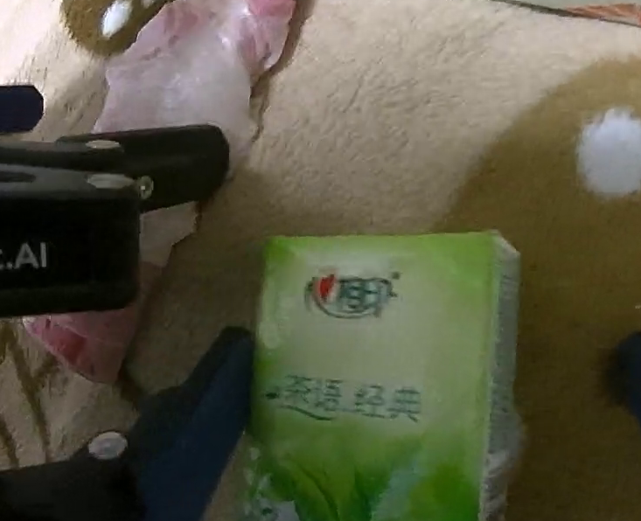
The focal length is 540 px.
Need depth of the point at <166, 203> from the camera. Use centimetres. Reply in plain English.
Answer:
From the viewpoint of this photo, the point at <166, 203> is 12.4 centimetres away.
From the camera, how far is the point at <596, 14>? Use centimetres. Reply in plain English.
Answer:
In this image, the depth of the point at <596, 14> is roughly 11.7 centimetres.
Which has more distance from the camera: the point at <469, 30> or the point at <116, 225>? Reply in plain English.
Answer:
Measured from the camera, the farther of the point at <116, 225> and the point at <469, 30> is the point at <469, 30>.
